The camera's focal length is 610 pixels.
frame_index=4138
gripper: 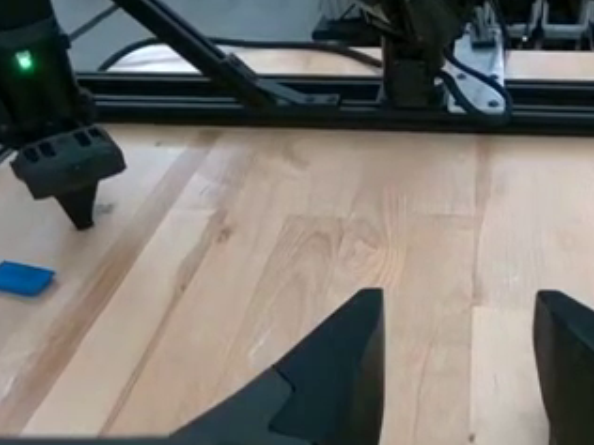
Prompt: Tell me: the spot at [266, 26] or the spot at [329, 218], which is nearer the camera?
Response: the spot at [329, 218]

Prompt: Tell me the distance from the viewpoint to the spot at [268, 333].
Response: 376 mm

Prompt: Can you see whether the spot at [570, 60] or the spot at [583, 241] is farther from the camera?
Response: the spot at [570, 60]

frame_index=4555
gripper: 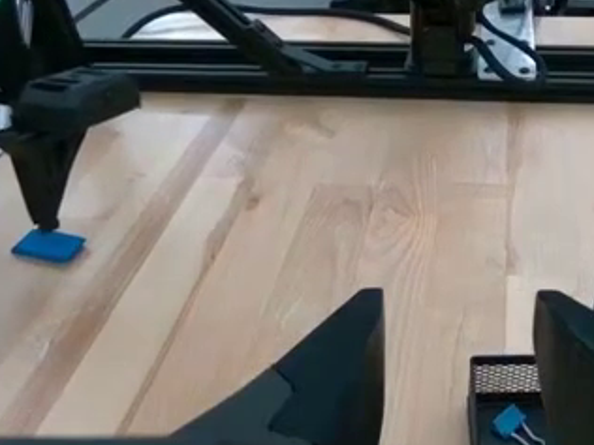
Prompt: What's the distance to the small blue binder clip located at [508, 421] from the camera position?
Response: 282 mm

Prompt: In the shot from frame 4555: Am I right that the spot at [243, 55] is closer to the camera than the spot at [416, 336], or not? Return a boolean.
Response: false

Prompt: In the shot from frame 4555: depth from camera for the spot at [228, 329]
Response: 362 mm

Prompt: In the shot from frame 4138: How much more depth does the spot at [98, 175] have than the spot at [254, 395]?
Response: 347 mm

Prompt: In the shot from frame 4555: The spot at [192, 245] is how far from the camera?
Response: 424 mm

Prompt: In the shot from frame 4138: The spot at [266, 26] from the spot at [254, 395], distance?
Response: 3045 mm

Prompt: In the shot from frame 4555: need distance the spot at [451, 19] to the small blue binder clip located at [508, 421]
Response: 332 mm

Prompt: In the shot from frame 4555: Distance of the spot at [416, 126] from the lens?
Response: 495 mm

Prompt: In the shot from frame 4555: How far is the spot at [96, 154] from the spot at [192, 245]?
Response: 158 mm

